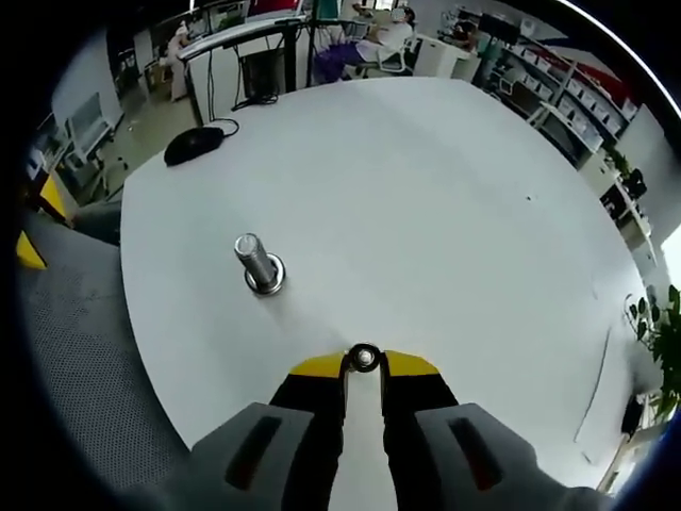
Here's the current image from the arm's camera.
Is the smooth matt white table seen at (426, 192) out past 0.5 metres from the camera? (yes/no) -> no
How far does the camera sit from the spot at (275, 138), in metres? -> Maybe 0.292 metres.
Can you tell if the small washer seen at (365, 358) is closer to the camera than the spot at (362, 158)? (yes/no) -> yes
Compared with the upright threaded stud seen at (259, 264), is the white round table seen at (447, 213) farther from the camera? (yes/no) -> yes
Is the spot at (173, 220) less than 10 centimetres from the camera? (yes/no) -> no
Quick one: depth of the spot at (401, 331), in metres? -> Approximately 0.186 metres.
